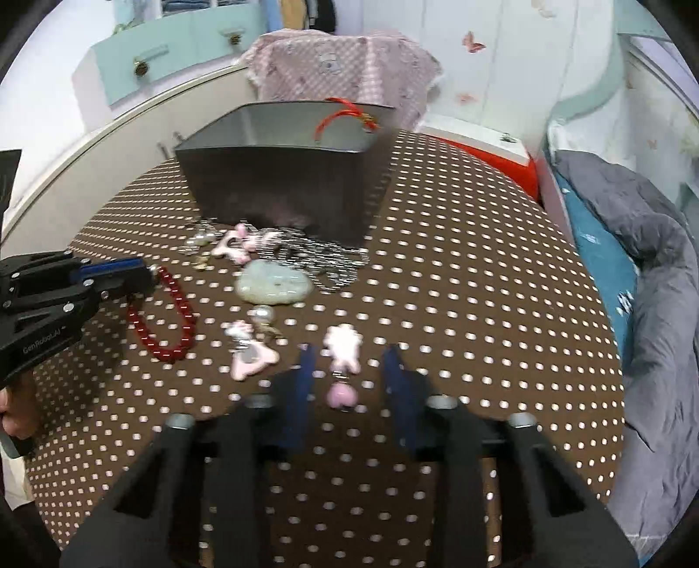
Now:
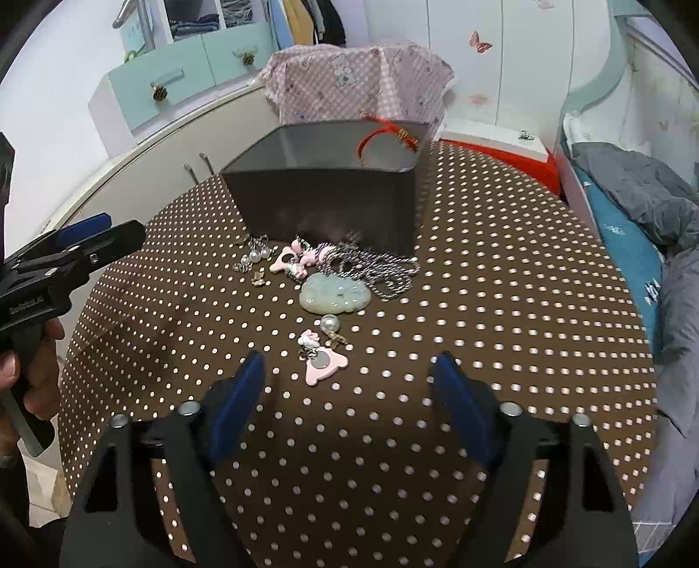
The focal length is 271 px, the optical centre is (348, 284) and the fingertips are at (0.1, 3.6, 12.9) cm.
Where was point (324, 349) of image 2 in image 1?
[254, 343]
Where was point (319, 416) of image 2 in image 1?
[245, 413]
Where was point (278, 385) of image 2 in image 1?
[206, 377]
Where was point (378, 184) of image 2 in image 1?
[323, 165]
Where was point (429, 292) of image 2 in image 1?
[374, 287]
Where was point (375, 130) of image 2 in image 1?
[337, 112]
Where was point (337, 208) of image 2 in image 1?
[286, 191]
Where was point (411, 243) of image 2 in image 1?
[361, 232]
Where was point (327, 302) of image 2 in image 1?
[263, 292]
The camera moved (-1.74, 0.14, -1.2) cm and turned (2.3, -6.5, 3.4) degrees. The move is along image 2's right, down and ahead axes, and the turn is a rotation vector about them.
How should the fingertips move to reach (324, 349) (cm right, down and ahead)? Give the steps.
Match in image 1: (254, 343)
Lens distortion: too large to triangulate
Depth by eye ≈ 14.3 cm
Right of the camera = (x − centre x) × depth ÷ focal length = (324 − 348) × 14.3 ÷ 271 = -1.3 cm
Down from the camera = (y − centre y) × depth ÷ focal length = (349 − 284) × 14.3 ÷ 271 = 3.4 cm
Offset = (right, down, depth) − fingertips = (-1.3, 3.4, 14.3) − (0.1, 3.6, 12.9) = (-1.4, -0.2, 1.4) cm
Between the fingers? maybe
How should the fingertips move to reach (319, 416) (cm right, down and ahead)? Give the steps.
Match in image 1: (245, 413)
Lens distortion: too large to triangulate
Depth by eye ≈ 12.4 cm
Right of the camera ≈ -1.5 cm
Down from the camera ≈ 6.6 cm
Offset = (right, down, depth) − fingertips = (-1.5, 6.6, 12.4) − (0.1, 3.6, 12.9) = (-1.6, 3.0, -0.5) cm
Between the fingers? no
